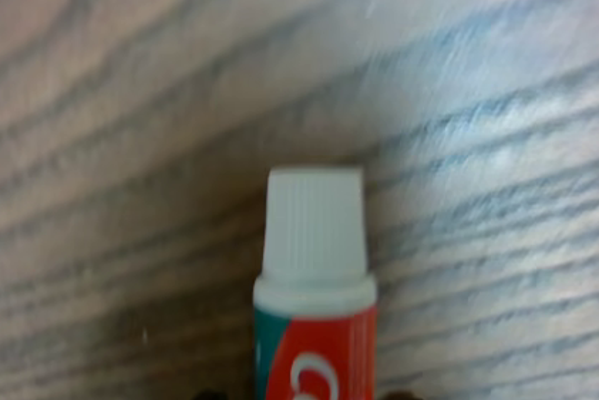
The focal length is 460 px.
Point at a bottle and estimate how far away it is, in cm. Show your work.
Location: (316, 293)
Opposite edges: (256, 338), (373, 338)
Size in pixels = 373 - 256 = 117 px
Physical size ≈ 2.0 cm
Depth = focal length * physical size / size in pixels = 460 * 2.0 / 117 = 7.9 cm
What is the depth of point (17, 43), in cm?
9.2
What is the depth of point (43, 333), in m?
0.101
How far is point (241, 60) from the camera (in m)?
0.089
